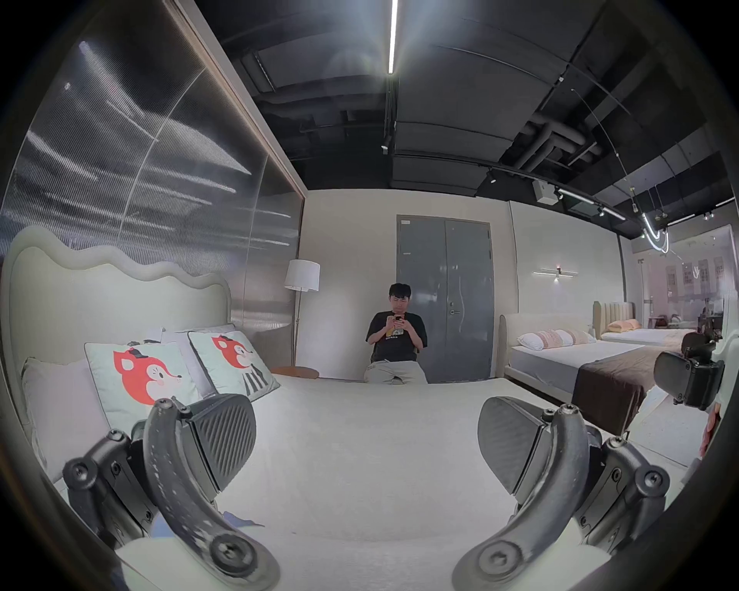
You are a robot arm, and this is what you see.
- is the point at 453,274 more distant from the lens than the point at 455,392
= yep
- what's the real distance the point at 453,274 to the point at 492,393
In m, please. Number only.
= 2.11
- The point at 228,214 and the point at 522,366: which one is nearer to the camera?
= point at 228,214
